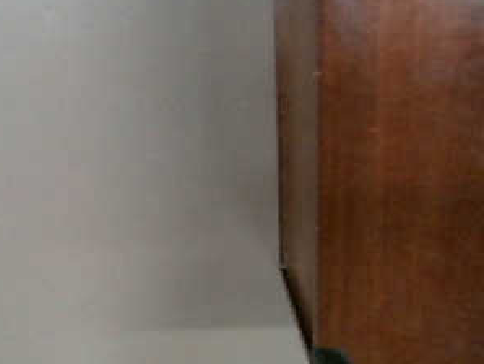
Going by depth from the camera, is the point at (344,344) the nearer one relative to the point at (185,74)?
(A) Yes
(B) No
(A)
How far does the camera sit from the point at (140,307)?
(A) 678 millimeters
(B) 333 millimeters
(A)
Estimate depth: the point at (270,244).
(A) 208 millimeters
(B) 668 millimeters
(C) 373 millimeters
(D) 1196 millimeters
(B)
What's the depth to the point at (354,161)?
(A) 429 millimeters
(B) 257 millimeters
(A)
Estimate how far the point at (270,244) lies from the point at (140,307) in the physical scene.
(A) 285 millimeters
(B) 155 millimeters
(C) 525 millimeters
(B)
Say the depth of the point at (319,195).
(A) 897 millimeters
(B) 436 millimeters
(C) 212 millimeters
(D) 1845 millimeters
(B)
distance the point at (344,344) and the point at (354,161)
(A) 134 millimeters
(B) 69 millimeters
(A)
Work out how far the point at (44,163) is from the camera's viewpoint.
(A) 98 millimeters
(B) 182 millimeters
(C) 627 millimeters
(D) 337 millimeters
(C)
